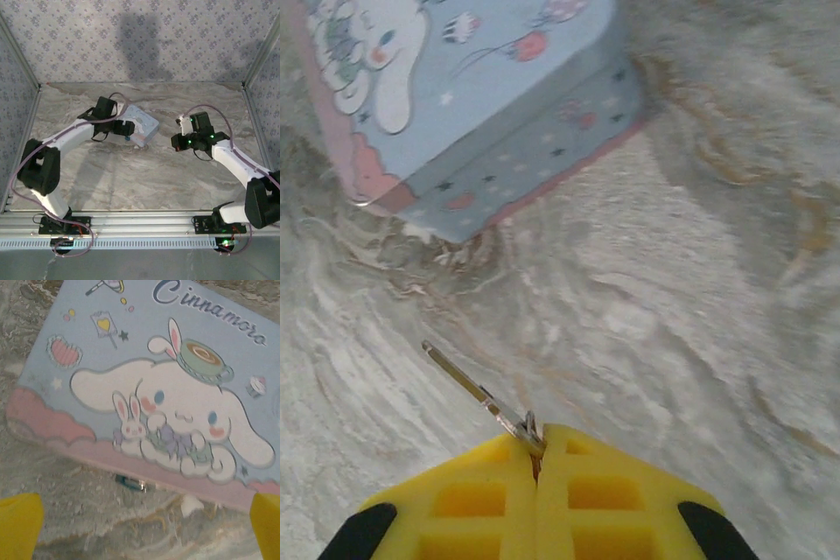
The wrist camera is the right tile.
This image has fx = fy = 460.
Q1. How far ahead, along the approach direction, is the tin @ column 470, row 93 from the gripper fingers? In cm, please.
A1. 11.4 centimeters.

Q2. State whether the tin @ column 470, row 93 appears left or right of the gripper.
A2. Left.

